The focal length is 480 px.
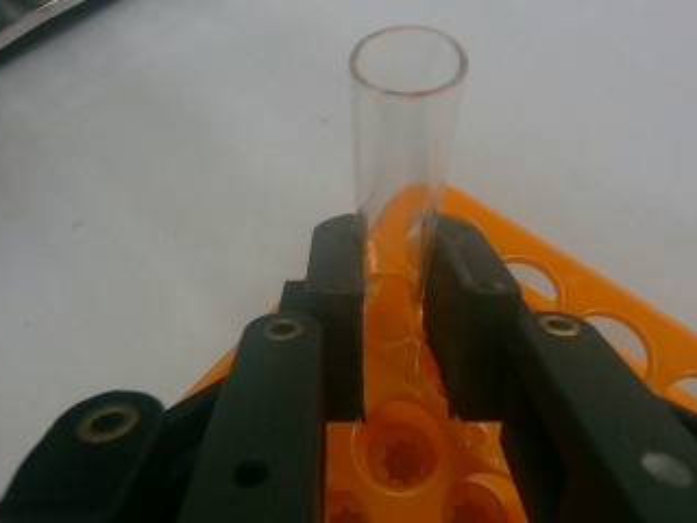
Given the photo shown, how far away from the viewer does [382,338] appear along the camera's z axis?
0.311ft

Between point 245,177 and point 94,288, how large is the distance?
7.3 cm

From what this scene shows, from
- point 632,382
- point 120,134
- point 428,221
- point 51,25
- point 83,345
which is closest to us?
point 632,382

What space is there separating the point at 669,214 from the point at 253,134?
0.172 m

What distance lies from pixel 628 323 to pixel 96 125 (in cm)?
23.2

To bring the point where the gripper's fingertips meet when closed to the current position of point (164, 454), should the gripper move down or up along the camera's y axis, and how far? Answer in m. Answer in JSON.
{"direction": "down", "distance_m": 0.018}

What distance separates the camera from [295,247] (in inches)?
7.20

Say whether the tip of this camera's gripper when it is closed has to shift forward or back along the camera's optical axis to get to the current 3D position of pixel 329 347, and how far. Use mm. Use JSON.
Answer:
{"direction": "back", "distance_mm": 32}

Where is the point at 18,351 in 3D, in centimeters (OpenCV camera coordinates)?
(-11.9, 3.3, 17.3)

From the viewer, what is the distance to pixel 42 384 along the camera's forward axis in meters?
0.166

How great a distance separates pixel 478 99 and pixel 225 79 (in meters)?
0.121

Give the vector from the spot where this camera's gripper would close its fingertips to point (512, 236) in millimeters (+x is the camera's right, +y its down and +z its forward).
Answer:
(31, -13, 8)

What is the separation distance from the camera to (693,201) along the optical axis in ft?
0.578

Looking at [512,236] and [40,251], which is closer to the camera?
[512,236]

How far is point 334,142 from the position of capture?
207 mm

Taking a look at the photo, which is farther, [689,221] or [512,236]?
[689,221]

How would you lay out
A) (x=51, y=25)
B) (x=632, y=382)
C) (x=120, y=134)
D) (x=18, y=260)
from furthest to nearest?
(x=51, y=25), (x=120, y=134), (x=18, y=260), (x=632, y=382)

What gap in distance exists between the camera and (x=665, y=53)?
21.5 cm

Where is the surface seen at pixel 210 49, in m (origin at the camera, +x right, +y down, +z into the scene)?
(-0.071, -0.109, 0.245)

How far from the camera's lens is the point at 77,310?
0.178 meters

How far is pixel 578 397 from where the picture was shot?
0.057 m

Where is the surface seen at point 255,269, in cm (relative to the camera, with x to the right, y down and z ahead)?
(-3.5, 0.3, 18.0)

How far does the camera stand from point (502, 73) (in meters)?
0.218

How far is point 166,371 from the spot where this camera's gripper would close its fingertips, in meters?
0.095

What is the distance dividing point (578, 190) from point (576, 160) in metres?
0.016

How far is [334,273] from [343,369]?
0.65 inches

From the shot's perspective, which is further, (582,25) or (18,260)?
(582,25)
